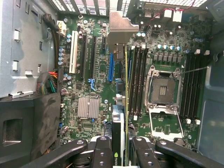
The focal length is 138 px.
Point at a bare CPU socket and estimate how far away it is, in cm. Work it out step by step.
Position in the image: (164, 91)
Edge pixels: (161, 104), (164, 77)
Size in the image = sqrt((164 - 161)^2 + (104 - 77)^2) = 27 px
True size ≈ 5.9 cm
Distance from the camera = focal length * true size / size in the image = 138 * 5.9 / 27 = 30.2 cm
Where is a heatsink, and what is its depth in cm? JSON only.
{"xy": [88, 106], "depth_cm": 29.7}
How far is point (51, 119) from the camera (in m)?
0.24
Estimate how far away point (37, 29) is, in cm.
22.1
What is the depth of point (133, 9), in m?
0.27
